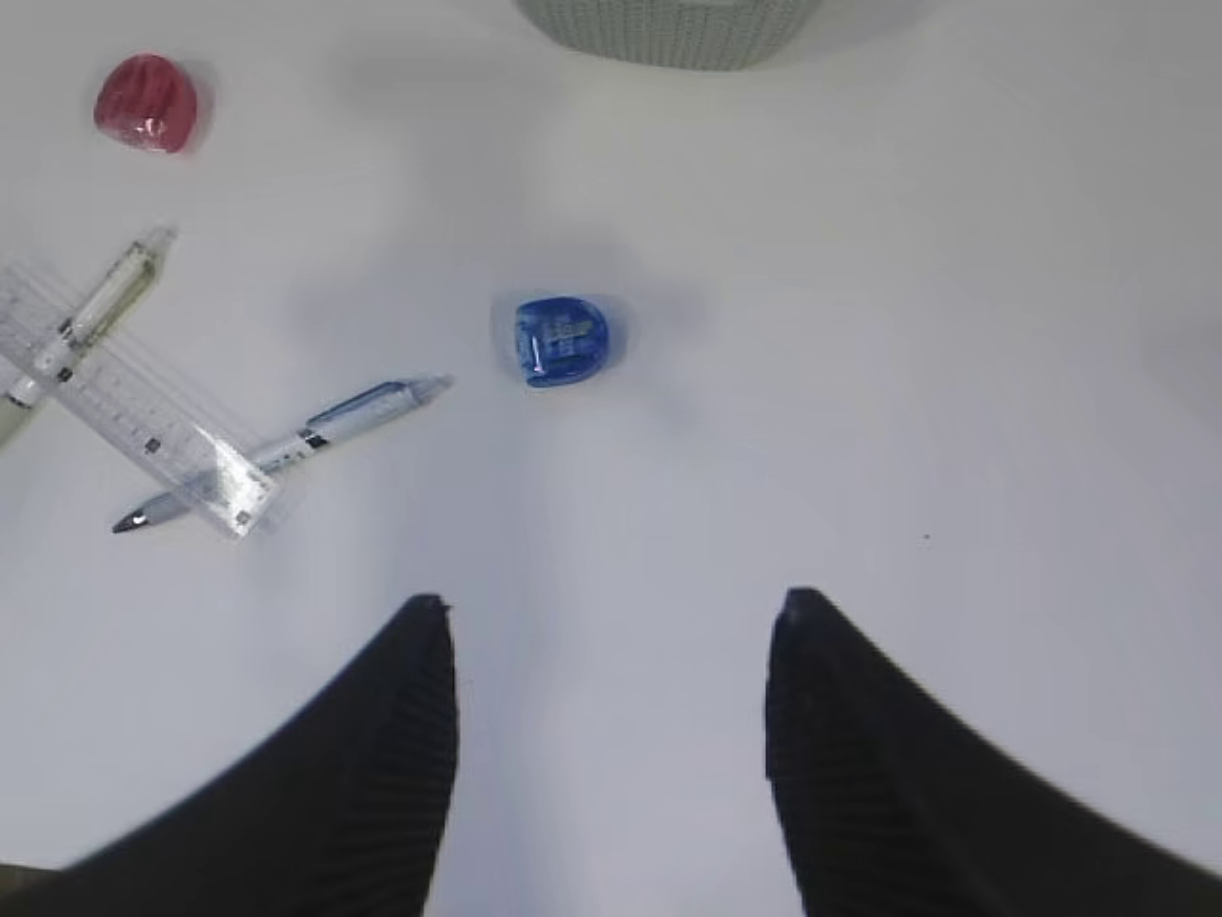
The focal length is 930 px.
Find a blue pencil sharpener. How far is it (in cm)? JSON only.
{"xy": [558, 342], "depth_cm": 39.9}
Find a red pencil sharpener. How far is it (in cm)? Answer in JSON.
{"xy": [146, 100], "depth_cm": 41.7}
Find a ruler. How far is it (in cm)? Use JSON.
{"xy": [125, 405], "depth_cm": 41.3}
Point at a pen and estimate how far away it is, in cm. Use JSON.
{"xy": [289, 453], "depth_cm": 40.2}
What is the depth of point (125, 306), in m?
0.419
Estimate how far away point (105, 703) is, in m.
0.396
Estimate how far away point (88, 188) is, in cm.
42.8
